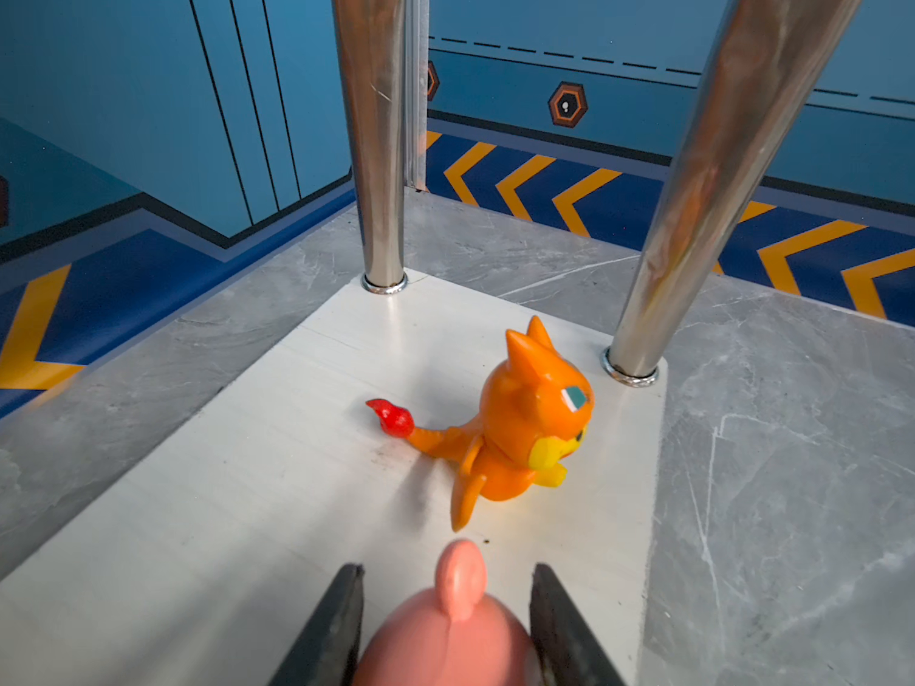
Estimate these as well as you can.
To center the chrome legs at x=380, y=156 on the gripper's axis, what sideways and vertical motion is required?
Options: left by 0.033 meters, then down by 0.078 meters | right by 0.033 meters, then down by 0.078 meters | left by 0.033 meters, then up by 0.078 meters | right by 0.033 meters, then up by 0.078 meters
left by 0.033 meters, then up by 0.078 meters
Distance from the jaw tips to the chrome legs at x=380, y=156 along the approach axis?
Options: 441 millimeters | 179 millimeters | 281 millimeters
179 millimeters
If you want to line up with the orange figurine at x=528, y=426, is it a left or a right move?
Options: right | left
right
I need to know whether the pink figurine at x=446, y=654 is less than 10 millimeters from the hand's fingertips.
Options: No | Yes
No
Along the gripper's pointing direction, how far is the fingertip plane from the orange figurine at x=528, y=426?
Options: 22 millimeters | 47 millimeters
47 millimeters
